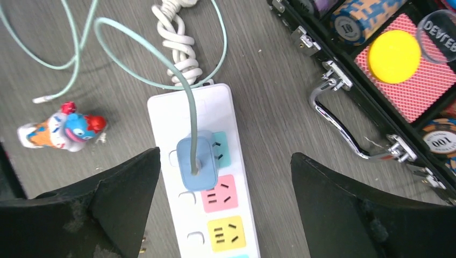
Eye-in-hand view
Question: Scrolling through this picture from its upper end, which of the white power strip @ <211, 102> or the blue plug @ <197, 164> do you come across first?
1. the blue plug 2. the white power strip
Answer: 2.

Question: If objects in the photo were listed from top to bottom, which of the white power strip @ <211, 102> or the blue plug @ <197, 164> would come earlier?
1. the blue plug 2. the white power strip
Answer: 2.

